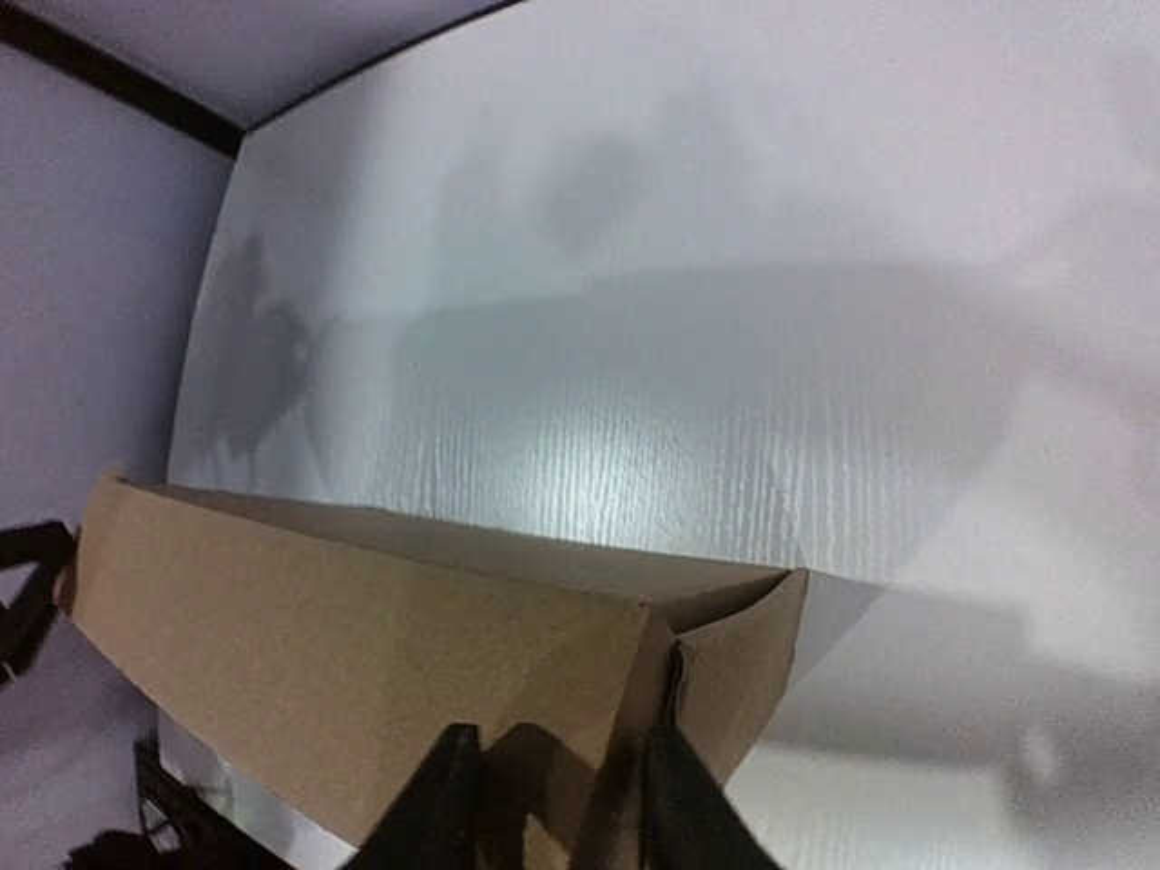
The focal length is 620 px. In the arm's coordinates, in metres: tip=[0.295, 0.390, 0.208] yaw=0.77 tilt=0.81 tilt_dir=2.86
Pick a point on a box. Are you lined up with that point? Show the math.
Box: at (363, 671)
Going straight down, the gripper lands at: (566, 751)
Offset right in the image ≈ -0.045 m
Offset up in the image ≈ 0.009 m
Image right, in the arm's axes = (cos(yaw), sin(yaw)) = (cos(0.77), sin(0.77)) = (0.718, 0.696)
Image up, in the arm's axes = (-sin(yaw), cos(yaw)) = (-0.696, 0.718)
Move = offset right * image right + offset up * image up = -0.045 * (0.718, 0.696) + 0.009 * (-0.696, 0.718) = (-0.039, -0.025) m
Goal = tip + move = (0.295, 0.390) + (-0.039, -0.025) = (0.256, 0.365) m
Length of the move = sqrt((-0.039)^2 + (-0.025)^2) = 0.046 m
Lined up (within 0.02 m)? 0.046 >= 0.02, so no
